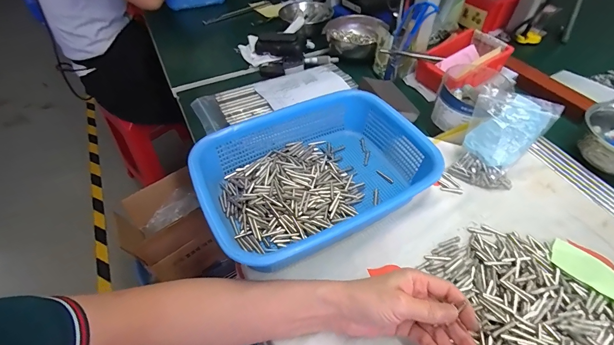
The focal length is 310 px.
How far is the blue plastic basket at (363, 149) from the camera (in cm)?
41.1
